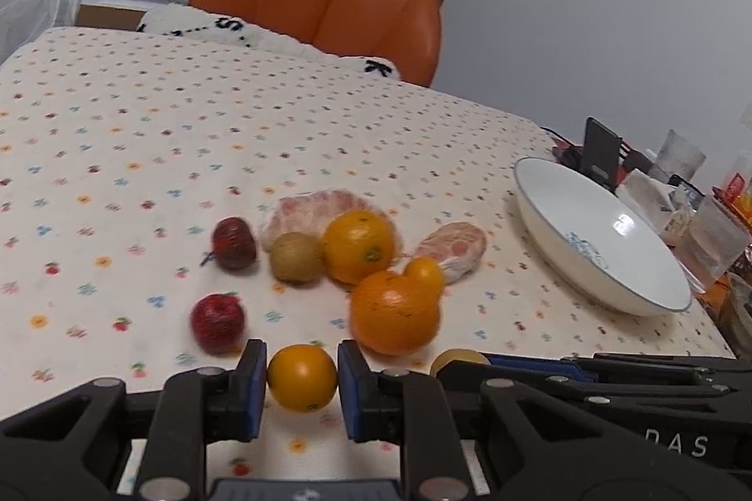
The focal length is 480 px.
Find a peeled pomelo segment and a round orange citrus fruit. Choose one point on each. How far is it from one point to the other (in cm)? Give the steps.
Peeled pomelo segment: pixel (456, 245), depth ≈ 28.6 cm
Round orange citrus fruit: pixel (392, 314), depth ≈ 20.7 cm
Difference across the image ≈ 6.2 cm
Depth difference = 28.6 − 20.7 = 7.9 cm
Distance = √(difference across the image² + depth difference²) = √(6.2² + 7.9²) = 10.0 cm
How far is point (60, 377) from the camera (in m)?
0.164
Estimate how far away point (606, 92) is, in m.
1.025
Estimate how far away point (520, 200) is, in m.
0.351
